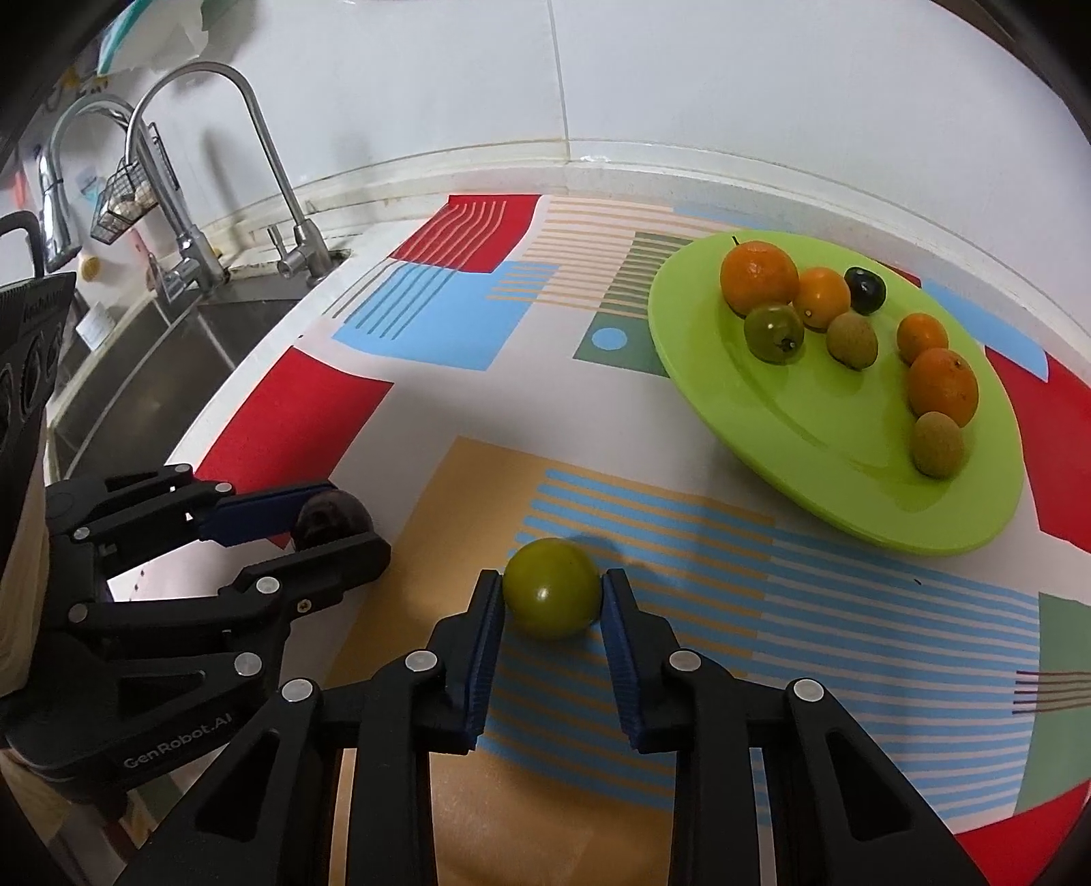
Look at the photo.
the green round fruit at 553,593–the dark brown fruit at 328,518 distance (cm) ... 8.0
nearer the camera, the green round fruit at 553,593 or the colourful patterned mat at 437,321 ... green round fruit
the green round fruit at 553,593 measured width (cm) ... 2.7
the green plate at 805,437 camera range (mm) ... 142
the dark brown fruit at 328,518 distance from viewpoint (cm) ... 12.6
